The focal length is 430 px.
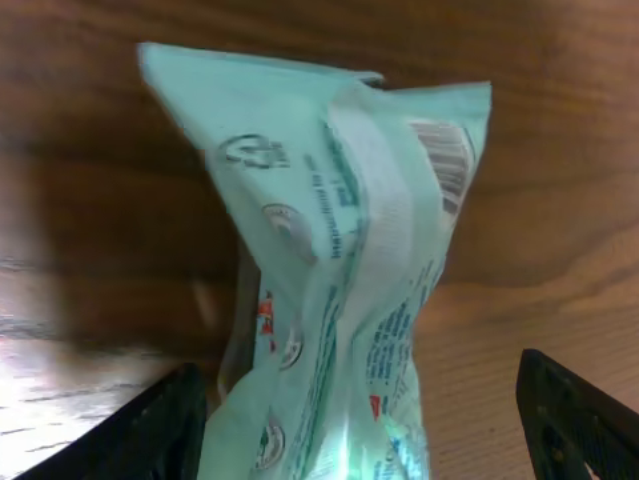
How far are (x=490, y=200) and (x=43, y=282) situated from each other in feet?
0.436

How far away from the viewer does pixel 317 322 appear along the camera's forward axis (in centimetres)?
7.8

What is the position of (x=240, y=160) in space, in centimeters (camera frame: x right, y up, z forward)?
(-1.4, 1.5, 8.0)

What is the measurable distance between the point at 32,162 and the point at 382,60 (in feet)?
0.298

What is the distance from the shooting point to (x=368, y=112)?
0.094 meters

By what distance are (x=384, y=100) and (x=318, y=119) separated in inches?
0.75

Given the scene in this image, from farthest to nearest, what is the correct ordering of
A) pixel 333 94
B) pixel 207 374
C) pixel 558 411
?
pixel 207 374 → pixel 333 94 → pixel 558 411

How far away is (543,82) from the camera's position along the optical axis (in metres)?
0.150

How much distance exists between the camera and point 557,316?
174 mm

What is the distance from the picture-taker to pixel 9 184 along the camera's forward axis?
0.310 ft

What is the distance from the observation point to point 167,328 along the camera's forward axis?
0.368 ft

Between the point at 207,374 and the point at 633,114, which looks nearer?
the point at 207,374

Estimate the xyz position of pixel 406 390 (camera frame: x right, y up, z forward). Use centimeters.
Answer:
(2.0, -3.4, 9.6)

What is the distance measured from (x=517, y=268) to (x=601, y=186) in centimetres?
5.6

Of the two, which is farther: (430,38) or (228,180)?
(430,38)

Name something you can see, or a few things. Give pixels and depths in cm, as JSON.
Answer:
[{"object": "barcode", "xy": [445, 158], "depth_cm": 9.6}, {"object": "mint-green packet", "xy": [342, 240], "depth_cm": 7.7}]

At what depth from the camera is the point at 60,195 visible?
98 mm

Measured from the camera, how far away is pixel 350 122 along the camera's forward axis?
0.091 m
